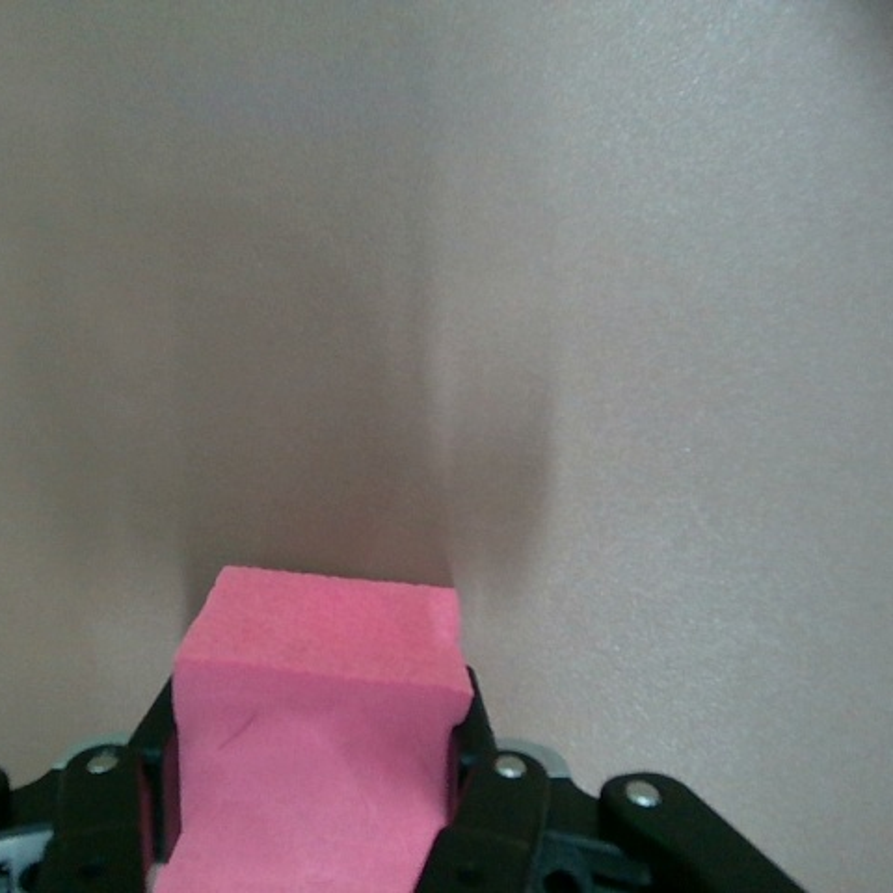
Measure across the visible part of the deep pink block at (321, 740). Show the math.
True size: about 4.8 cm
Opposite edges: (180, 728), (447, 751)
Size in the image = sqrt((447 - 180)^2 + (751 - 728)^2) = 268 px
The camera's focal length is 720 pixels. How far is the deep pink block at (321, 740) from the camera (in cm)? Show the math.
Distance = focal length * true size / size in the image = 720 * 4.8 / 268 = 12.9 cm
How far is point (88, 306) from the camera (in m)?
0.189
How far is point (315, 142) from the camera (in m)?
0.175
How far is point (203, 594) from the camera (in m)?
0.194
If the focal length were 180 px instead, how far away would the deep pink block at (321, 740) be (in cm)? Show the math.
Distance = focal length * true size / size in the image = 180 * 4.8 / 268 = 3.2 cm
